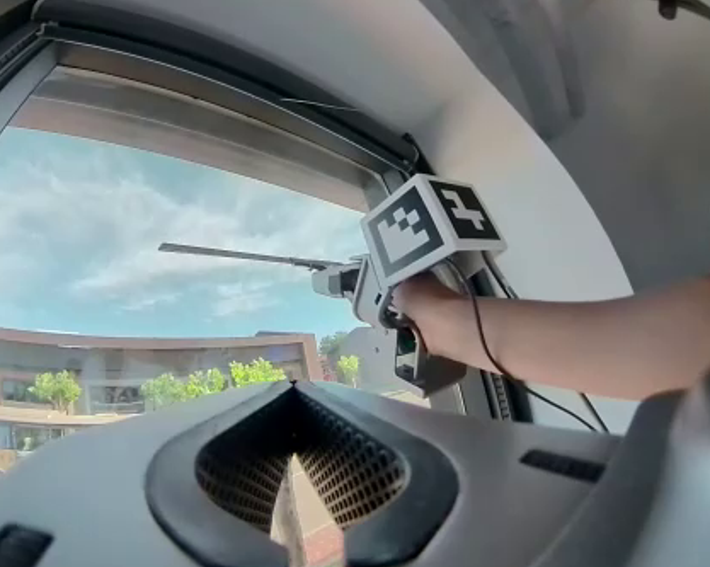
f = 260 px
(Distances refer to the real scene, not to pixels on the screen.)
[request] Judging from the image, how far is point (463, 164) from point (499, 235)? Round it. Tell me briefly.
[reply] Close to 48 cm.
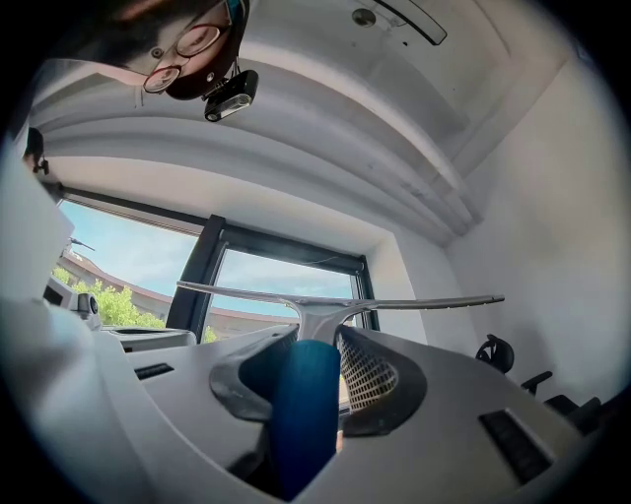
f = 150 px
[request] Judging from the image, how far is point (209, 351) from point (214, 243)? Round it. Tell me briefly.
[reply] Close to 63 cm.
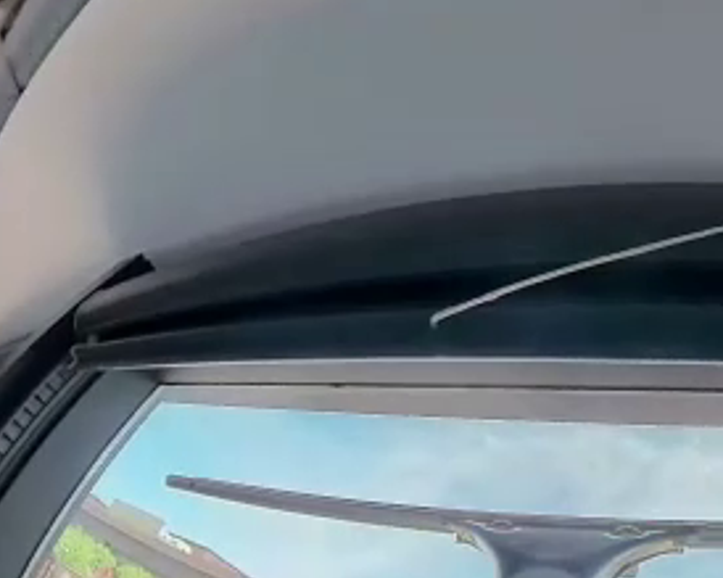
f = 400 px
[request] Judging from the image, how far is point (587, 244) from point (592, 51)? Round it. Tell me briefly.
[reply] Close to 10 cm.
